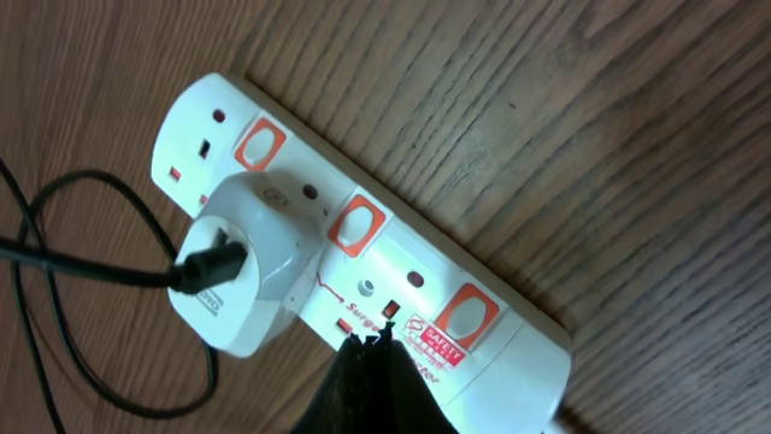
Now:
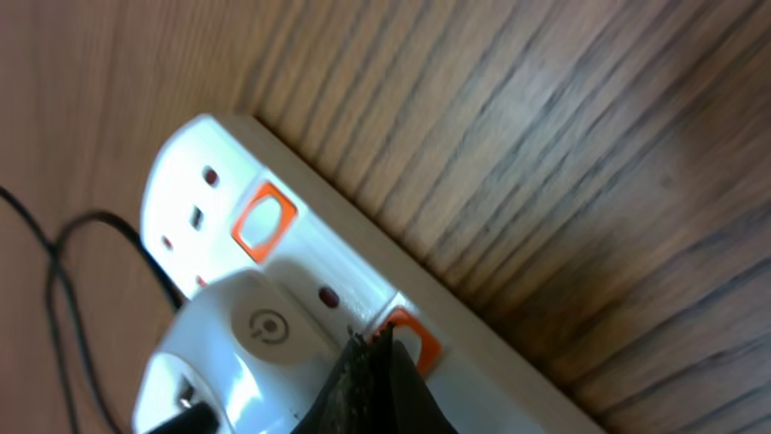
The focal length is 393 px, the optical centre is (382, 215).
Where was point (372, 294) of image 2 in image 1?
[341, 187]
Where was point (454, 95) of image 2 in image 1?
[391, 59]
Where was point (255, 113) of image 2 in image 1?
[246, 75]
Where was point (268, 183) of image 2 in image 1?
[264, 119]
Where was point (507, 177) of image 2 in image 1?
[426, 110]
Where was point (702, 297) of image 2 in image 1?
[534, 173]
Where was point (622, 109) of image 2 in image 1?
[487, 64]
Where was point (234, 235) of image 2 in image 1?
[237, 157]
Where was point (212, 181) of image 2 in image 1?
[221, 119]
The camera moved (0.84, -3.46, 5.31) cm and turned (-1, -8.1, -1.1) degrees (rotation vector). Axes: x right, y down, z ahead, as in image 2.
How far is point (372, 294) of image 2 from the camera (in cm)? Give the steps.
Match in image 1: (341, 187)
Lens distortion: small
Corrected for the turn = (341, 187) rotated by (1, 8.1, 1.1) degrees = (397, 180)
Shift in y = 180 - 294 = -114 px
Pixels from centre = 180 - 215 = -35 px
Depth = (focal length * move down - pixels from centre * move ahead) / shift = (393 * (-3.46) - (-35) * 5.31) / (-114) = (-1359.78 - (-185.85)) / (-114) = -1173.93 / (-114) = 10.3 cm
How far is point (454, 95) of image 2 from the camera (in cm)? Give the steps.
Match in image 1: (391, 59)
Lens distortion: small
Corrected for the turn = (391, 59) rotated by (1, 8.1, 1.1) degrees = (451, 49)
Shift in y = 49 - 95 = -46 px
Pixels from centre = 49 - 215 = -166 px
Depth = (focal length * move down - pixels from centre * move ahead) / shift = (393 * (-3.46) - (-166) * 5.31) / (-46) = (-1359.78 - (-881.46)) / (-46) = -478.32 / (-46) = 10.4 cm
